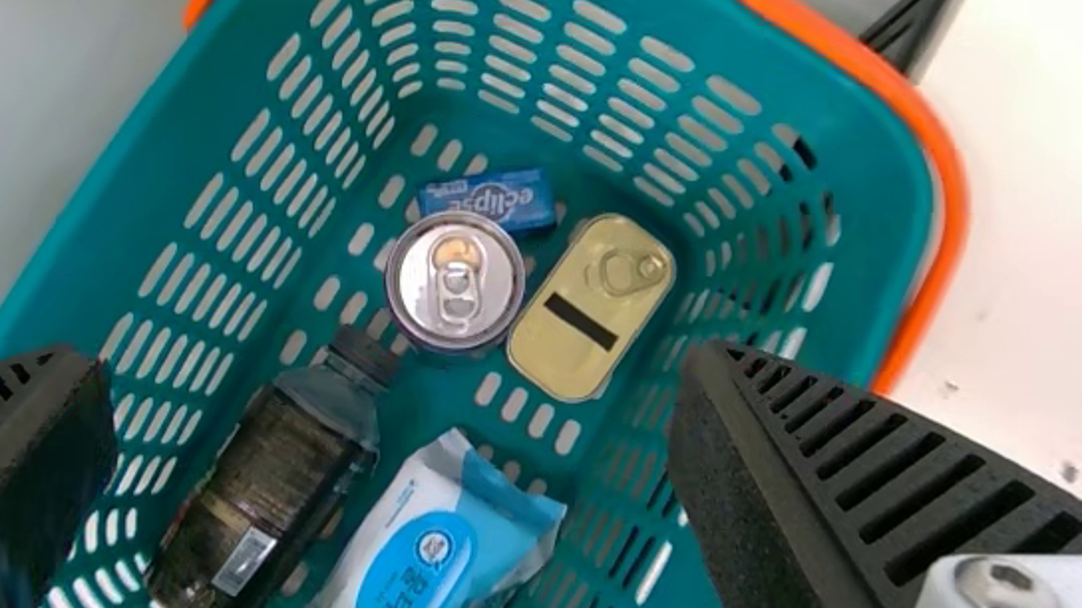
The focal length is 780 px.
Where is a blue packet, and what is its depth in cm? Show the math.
Location: (518, 199)
Opposite edges: (422, 213), (554, 198)
Span in the image = √((554 − 422)² + (213 − 198)²) = 133 px
Physical span ≈ 7.5 cm
Depth = focal length × physical span ÷ span in the image = 780 × 7.5 ÷ 133 = 44.0 cm
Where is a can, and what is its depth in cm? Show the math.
Location: (456, 273)
Opposite edges: (455, 213), (455, 352)
Span in the image = 352 − 213 = 139 px
Physical span ≈ 5.5 cm
Depth = focal length × physical span ÷ span in the image = 780 × 5.5 ÷ 139 = 30.9 cm
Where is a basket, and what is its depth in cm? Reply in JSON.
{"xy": [430, 8], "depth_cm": 37.6}
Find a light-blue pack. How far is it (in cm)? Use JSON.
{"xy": [452, 537], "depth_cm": 38.0}
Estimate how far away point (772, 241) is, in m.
0.360
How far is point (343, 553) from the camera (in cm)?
40.2
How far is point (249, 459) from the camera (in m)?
0.378
